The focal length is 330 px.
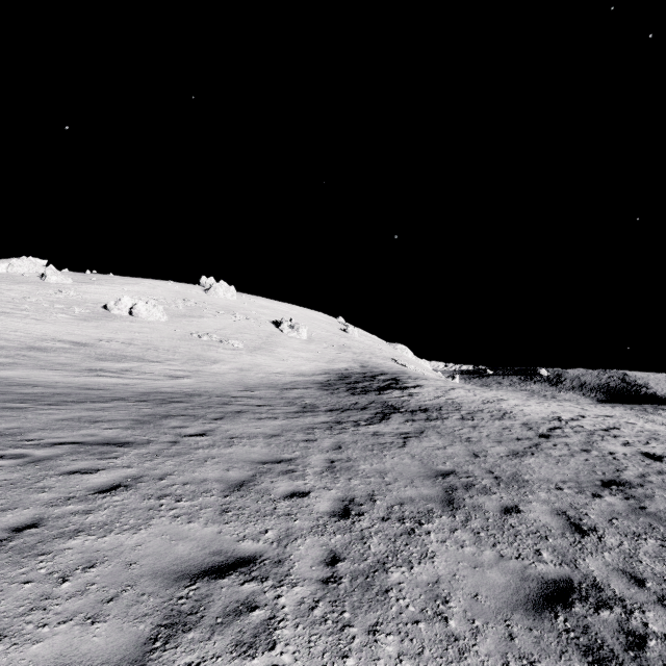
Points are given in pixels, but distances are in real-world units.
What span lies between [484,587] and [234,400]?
47.8ft

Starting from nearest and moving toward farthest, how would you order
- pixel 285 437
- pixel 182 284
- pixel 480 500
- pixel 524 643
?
pixel 524 643
pixel 480 500
pixel 285 437
pixel 182 284

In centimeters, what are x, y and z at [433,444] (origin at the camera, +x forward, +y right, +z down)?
(1091, 329, 367)

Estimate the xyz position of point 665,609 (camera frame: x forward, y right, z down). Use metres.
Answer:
(4.00, 3.99, 3.32)

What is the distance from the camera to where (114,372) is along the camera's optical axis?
22.8 m

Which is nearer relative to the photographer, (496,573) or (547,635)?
(547,635)

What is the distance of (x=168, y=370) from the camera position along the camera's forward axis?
26.2 meters

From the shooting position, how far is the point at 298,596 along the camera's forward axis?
147 inches

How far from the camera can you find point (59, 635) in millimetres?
2953

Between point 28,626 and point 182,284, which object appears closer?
point 28,626

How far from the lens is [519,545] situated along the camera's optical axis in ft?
16.9

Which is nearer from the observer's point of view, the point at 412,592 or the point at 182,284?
the point at 412,592

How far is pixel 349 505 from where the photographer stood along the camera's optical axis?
6.18 metres

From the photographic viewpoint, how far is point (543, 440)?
1240 cm

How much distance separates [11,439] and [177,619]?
742 cm

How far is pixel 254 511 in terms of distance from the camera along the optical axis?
5.56 metres

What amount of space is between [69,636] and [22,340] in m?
31.7

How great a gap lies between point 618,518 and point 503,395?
71.2 ft

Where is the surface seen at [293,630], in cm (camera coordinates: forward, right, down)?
(329, -39, 294)

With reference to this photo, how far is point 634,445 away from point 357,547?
1363 centimetres

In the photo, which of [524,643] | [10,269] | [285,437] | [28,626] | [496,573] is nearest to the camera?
[28,626]

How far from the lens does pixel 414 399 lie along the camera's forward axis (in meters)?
21.3

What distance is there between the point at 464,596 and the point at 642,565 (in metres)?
3.12
